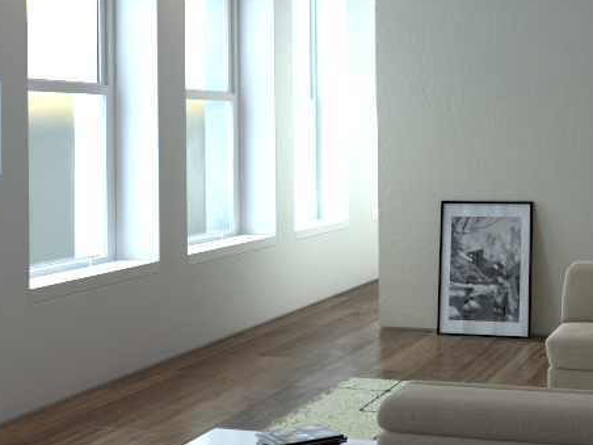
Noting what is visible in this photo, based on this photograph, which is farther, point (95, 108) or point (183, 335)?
point (183, 335)

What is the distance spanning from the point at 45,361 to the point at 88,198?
134cm

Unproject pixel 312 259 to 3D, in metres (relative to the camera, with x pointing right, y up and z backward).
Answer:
(0.15, -0.32, -10.41)

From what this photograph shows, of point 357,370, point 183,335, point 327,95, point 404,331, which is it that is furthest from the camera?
point 327,95

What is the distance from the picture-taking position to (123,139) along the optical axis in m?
7.88

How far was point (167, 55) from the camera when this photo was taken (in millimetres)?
7856

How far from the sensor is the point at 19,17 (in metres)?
6.32

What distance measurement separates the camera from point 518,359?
305 inches

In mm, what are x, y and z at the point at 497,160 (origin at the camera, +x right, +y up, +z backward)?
(1502, 458, -8608)

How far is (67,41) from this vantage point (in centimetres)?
742

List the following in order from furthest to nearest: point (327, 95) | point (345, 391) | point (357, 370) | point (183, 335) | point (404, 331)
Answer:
point (327, 95) → point (404, 331) → point (183, 335) → point (357, 370) → point (345, 391)

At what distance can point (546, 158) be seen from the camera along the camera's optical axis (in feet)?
27.8

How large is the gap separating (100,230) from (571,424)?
489 centimetres

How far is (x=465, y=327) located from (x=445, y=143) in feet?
4.51

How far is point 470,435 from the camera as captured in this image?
11.5 feet

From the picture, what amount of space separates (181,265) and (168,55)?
1.45 m

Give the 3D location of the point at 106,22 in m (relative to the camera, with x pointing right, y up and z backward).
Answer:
(-1.27, 1.34, -7.81)

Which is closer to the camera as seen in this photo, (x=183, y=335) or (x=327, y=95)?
(x=183, y=335)

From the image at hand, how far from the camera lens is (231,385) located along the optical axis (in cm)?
715

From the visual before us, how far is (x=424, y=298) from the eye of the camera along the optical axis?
351 inches

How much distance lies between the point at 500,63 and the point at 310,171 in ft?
10.1

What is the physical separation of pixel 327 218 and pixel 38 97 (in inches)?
186

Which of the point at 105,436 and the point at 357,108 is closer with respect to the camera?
the point at 105,436
